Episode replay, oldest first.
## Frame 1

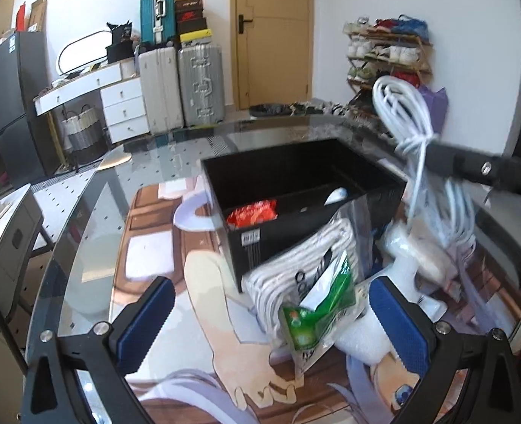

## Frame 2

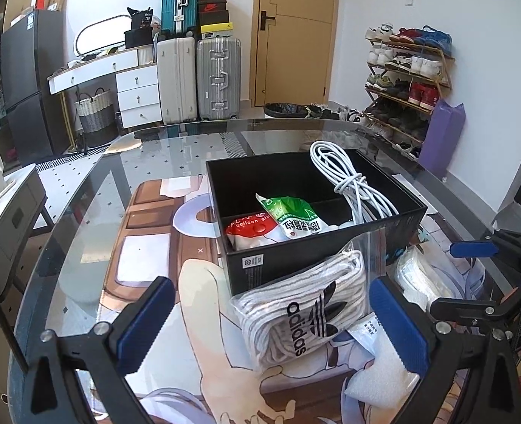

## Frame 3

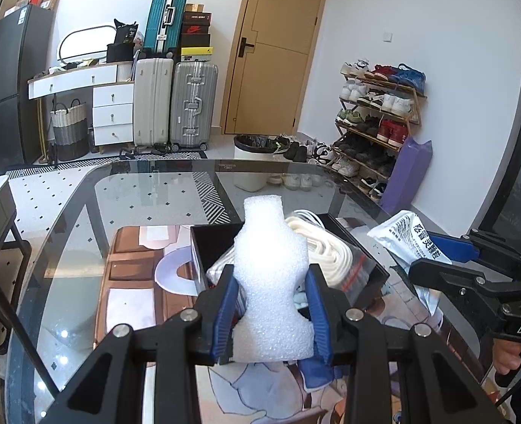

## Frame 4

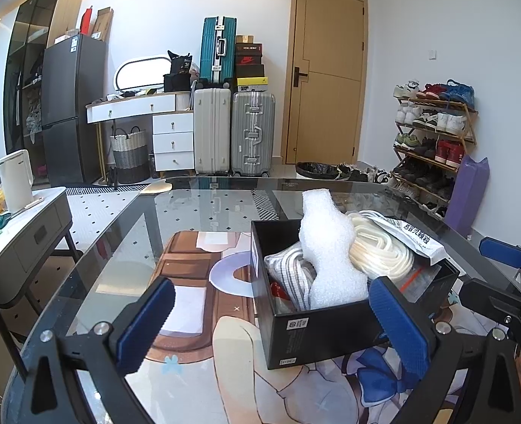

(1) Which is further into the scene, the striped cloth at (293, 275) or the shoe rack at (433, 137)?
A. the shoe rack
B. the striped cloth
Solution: A
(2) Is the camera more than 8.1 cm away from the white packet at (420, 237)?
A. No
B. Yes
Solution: B
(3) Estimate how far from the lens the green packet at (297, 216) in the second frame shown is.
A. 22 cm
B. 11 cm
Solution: A
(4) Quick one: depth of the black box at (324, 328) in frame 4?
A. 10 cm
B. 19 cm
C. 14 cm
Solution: C
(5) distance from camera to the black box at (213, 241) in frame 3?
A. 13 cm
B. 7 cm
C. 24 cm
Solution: C
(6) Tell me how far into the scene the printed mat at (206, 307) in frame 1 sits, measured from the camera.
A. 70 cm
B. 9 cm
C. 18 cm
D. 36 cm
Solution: C
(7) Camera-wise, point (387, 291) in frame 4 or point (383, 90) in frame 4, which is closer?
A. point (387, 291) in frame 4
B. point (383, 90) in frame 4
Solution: A
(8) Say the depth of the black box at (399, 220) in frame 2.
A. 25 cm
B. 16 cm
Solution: B
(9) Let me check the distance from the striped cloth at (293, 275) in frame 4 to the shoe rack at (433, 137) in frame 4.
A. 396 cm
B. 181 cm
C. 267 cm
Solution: B
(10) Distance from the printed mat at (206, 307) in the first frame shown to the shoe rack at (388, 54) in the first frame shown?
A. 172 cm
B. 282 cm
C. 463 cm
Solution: A
